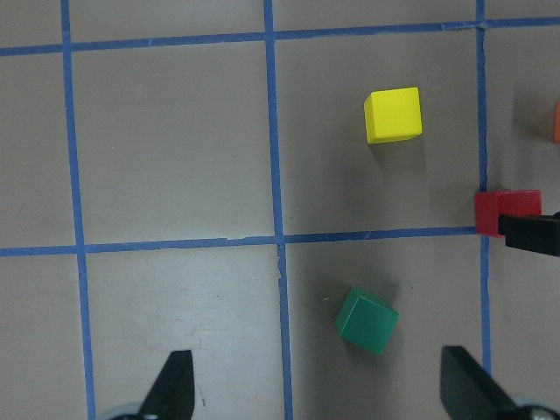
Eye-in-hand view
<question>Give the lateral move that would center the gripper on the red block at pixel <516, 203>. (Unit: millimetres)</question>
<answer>234 mm right</answer>
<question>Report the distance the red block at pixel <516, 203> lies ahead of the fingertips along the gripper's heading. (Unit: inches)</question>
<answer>10.9 in</answer>
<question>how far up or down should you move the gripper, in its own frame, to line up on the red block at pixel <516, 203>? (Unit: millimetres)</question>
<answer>35 mm up</answer>
